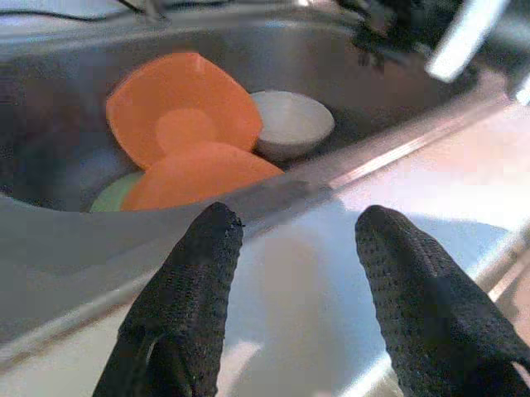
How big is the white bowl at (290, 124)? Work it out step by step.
Physical size ≈ 11.4 cm
Endpoints: (262, 127), (334, 121)
Size in pixels = √((334 - 262)² + (127 - 121)²) = 72 px
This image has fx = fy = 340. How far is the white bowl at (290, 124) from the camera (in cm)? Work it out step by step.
Depth = focal length · physical size / size in pixels = 340 · 11.4 / 72 = 53.8 cm
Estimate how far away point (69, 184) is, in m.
0.398
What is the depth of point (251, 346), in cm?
11.3
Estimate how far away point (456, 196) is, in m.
0.183
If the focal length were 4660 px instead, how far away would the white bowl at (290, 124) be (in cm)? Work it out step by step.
Depth = focal length · physical size / size in pixels = 4660 · 11.4 / 72 = 737.8 cm
